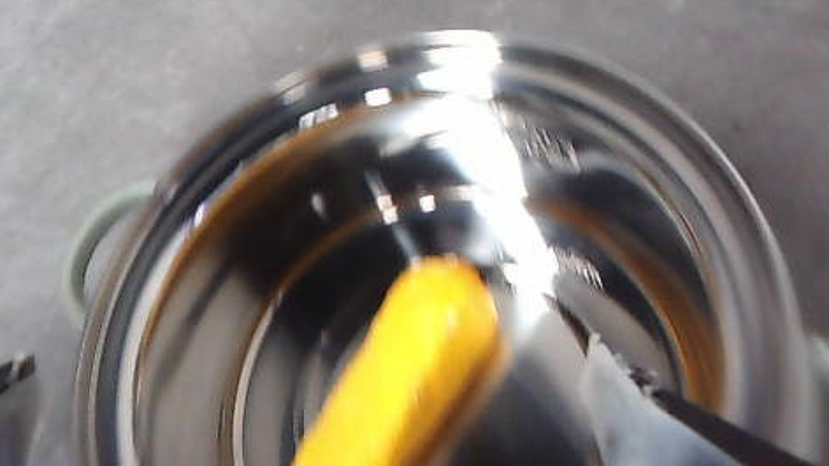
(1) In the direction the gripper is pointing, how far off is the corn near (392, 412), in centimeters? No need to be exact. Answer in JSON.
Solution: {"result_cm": 14}
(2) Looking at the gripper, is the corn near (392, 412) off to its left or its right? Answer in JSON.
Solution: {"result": "right"}
